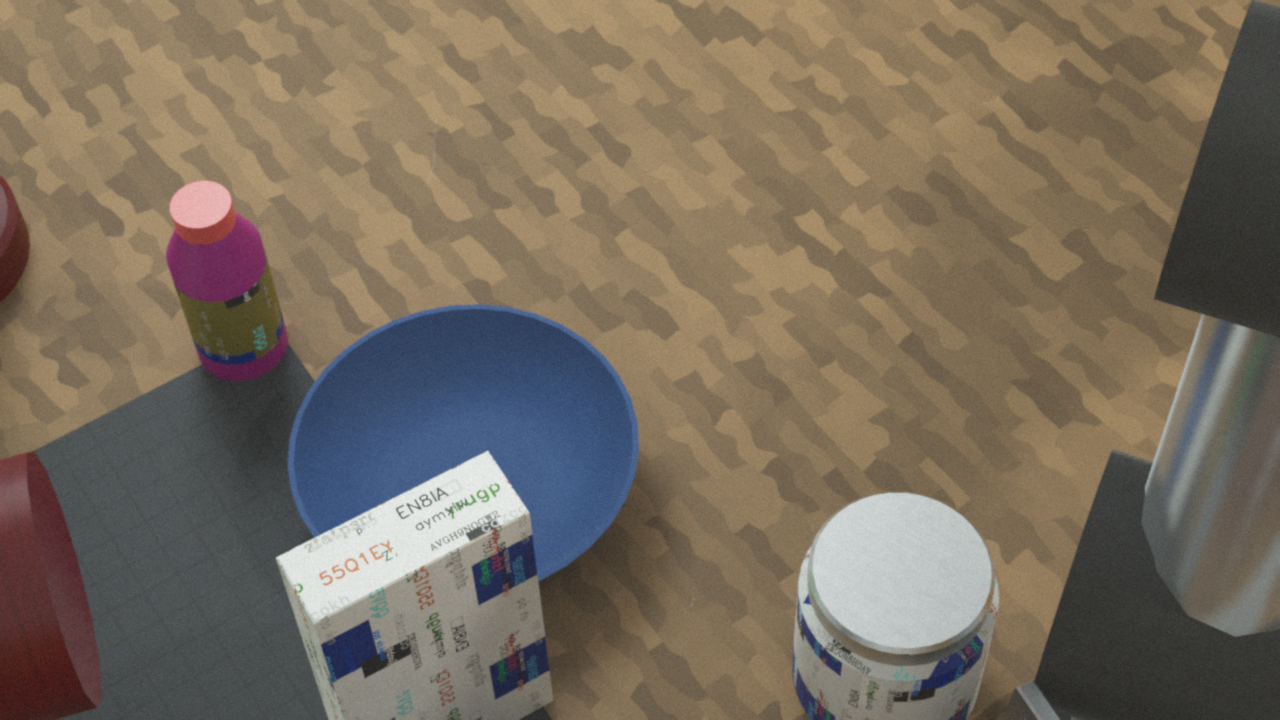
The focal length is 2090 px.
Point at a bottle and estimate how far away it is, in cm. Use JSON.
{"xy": [224, 284], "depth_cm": 104.3}
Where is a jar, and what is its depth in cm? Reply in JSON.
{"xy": [894, 612], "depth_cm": 90.4}
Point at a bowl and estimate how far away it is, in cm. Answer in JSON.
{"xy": [464, 409], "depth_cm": 108.9}
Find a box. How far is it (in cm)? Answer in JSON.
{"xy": [426, 605], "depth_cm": 86.5}
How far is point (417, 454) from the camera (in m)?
1.074
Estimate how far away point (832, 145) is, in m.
1.195
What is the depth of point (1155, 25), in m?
1.244
